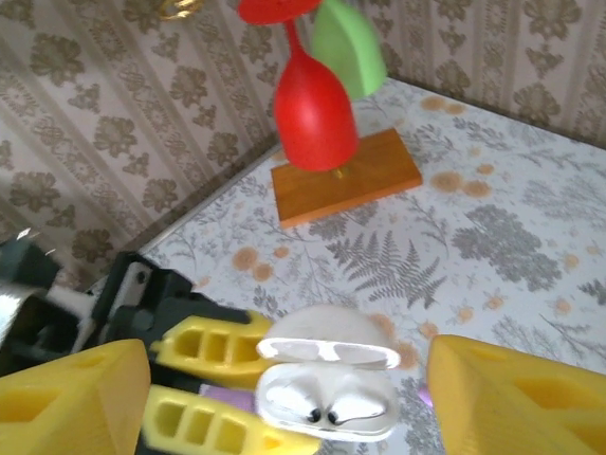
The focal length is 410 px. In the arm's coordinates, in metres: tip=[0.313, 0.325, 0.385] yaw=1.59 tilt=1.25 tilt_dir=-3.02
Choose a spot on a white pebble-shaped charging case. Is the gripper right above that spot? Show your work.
White pebble-shaped charging case: at (333, 353)
Where the gripper would land: (341, 432)
Gap right in the image ≈ 0.002 m
Gap up in the image ≈ 0.021 m
Image right, in the arm's axes = (cos(yaw), sin(yaw)) = (cos(1.59), sin(1.59)) = (-0.019, 1.000)
Image up, in the arm's axes = (-sin(yaw), cos(yaw)) = (-1.000, -0.019)
Move = gap right × image right + gap up × image up = 0.002 × (-0.019, 1.000) + 0.021 × (-1.000, -0.019) = (-0.021, 0.002) m
Target = tip + move = (0.313, 0.325) + (-0.021, 0.002) = (0.292, 0.327) m
Distance to move = √((-0.021)² + 0.002²) = 0.021 m
Lined up (within 0.02 m)? 0.021 ≥ 0.02, so no
